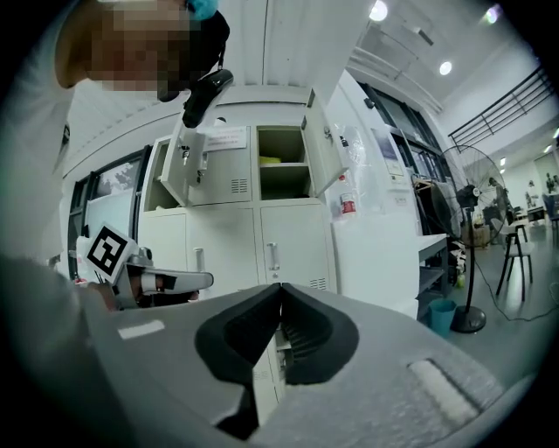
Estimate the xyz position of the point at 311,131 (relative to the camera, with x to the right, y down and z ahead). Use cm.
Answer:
(13.2, -37.7, 49.3)

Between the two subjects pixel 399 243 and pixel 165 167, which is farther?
pixel 399 243

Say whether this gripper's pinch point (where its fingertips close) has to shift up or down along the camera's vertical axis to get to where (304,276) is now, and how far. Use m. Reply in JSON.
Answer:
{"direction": "down", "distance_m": 0.169}

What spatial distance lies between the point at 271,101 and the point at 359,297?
1.774 metres

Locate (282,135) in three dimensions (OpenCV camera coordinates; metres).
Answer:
(0.012, -0.463, 0.646)

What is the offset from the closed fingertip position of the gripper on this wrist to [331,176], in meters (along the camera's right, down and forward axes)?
(0.165, -0.189, 0.274)

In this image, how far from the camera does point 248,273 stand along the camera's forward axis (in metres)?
0.468

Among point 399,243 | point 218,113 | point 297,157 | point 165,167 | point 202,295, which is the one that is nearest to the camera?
point 165,167

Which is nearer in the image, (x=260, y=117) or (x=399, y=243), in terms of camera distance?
(x=399, y=243)

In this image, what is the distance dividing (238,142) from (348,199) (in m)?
0.572

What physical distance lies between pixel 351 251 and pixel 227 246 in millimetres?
476

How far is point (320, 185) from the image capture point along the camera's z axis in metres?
0.473

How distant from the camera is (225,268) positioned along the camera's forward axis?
45.8cm

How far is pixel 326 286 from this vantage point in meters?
0.491

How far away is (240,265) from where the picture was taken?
1.536 feet

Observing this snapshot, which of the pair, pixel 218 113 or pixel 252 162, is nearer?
pixel 252 162

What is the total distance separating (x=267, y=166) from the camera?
599mm

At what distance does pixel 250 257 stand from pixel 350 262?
1.268 ft

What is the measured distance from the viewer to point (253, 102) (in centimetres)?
112.1

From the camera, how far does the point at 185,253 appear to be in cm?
44.5

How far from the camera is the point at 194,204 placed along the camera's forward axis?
1.576 ft

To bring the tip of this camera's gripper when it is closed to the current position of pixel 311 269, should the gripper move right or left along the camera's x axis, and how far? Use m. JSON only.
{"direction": "right", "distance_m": 0.130}

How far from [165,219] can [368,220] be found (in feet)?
2.814

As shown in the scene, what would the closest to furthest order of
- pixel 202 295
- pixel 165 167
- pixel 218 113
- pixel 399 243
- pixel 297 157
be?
pixel 165 167 < pixel 202 295 < pixel 399 243 < pixel 297 157 < pixel 218 113

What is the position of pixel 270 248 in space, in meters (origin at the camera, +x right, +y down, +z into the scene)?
(-0.038, 0.109, 0.494)

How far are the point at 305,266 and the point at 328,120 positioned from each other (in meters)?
0.526

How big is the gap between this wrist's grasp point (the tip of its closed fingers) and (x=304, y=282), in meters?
0.438
